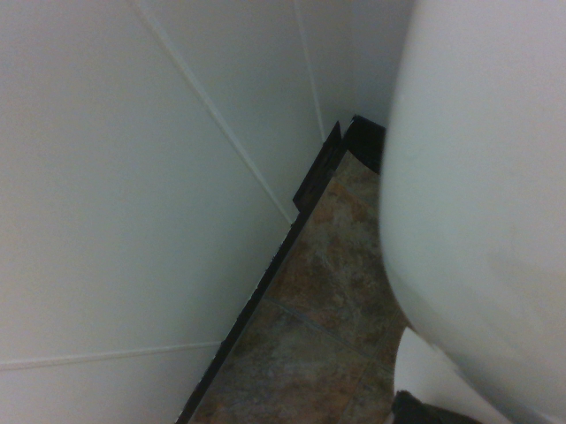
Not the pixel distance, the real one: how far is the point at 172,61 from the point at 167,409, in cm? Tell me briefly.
Close to 48.7 centimetres.
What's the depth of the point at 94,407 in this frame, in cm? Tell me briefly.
The depth is 42.6 centimetres.
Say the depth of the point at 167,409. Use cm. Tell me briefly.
Depth: 64.4 centimetres.
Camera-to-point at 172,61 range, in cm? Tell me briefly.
It's roughly 28.4 centimetres from the lens.
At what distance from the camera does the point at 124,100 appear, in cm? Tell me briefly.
26.3 centimetres, roughly.
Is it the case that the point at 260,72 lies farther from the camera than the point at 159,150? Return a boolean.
True
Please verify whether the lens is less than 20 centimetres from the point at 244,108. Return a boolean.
False
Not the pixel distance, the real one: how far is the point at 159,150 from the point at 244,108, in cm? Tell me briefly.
I'd say 10.1 centimetres.
